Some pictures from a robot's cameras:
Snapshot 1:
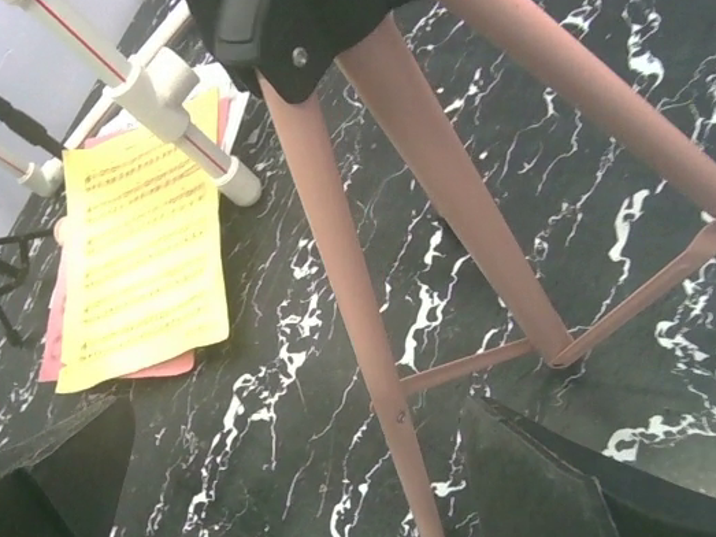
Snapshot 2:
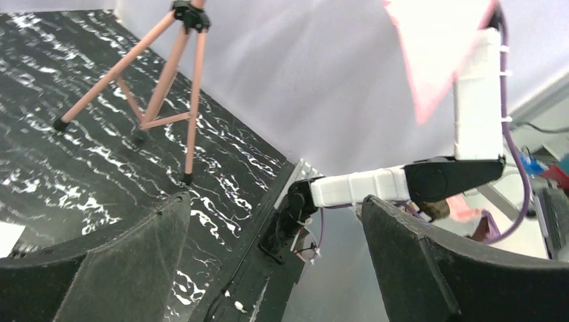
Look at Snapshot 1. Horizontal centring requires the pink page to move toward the right.
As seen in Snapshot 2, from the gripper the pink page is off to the right.
